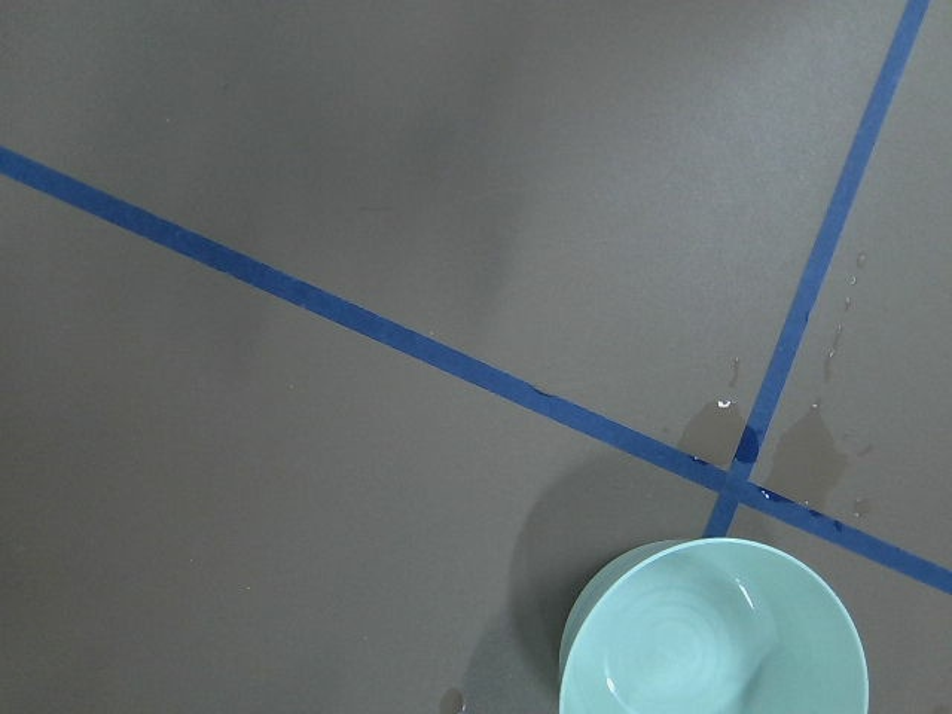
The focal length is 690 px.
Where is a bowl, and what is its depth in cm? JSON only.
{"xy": [711, 625], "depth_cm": 29.5}
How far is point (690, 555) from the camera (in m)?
0.28
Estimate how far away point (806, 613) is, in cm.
27.3
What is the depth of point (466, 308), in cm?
29.2
